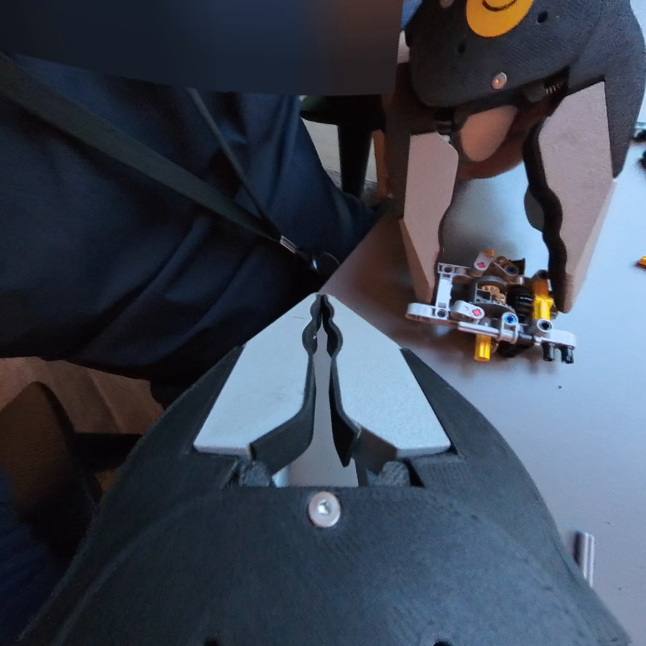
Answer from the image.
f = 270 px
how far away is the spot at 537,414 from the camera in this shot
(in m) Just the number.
0.143
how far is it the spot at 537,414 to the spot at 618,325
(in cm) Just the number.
7.0
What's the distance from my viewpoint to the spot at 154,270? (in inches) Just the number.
7.4
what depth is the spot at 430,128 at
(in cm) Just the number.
13.9
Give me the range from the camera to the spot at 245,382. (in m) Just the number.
0.082
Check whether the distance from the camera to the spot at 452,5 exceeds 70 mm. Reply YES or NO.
YES
